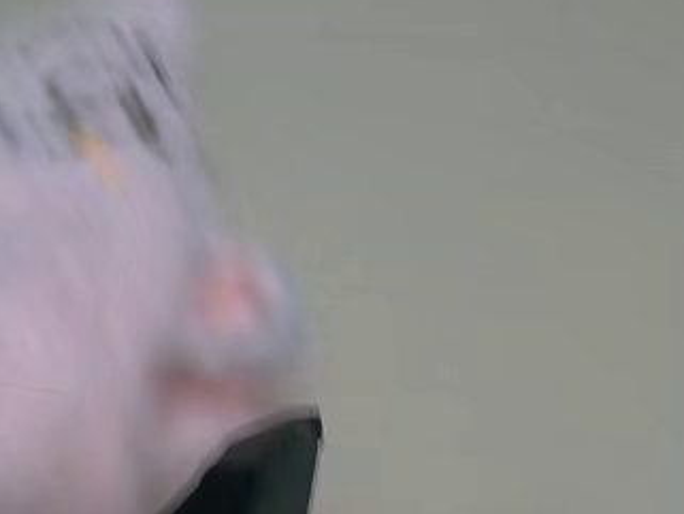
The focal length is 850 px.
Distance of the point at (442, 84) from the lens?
39.1 cm
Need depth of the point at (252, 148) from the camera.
34.8 cm
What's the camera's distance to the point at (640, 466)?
24.8 cm
